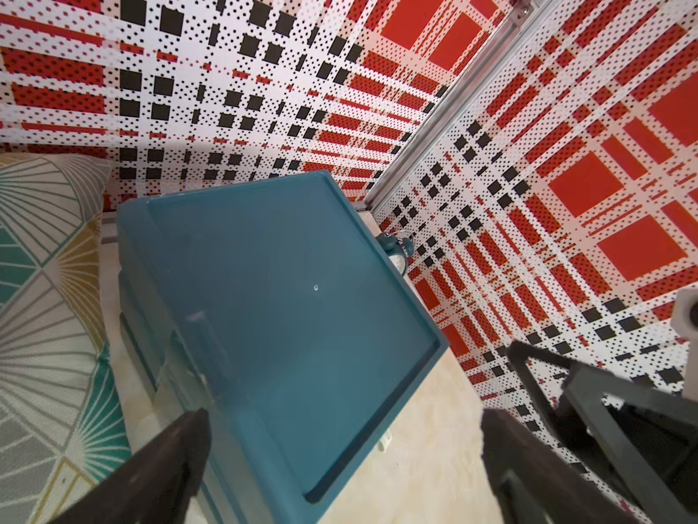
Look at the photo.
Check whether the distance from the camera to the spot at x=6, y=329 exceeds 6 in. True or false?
true

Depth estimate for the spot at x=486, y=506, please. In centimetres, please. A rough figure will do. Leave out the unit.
48

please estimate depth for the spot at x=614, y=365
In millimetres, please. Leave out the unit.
489

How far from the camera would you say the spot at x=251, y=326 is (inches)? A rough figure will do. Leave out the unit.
7

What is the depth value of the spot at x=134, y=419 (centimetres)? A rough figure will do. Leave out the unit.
30

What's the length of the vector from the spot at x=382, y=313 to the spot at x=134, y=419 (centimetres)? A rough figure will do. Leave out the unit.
27

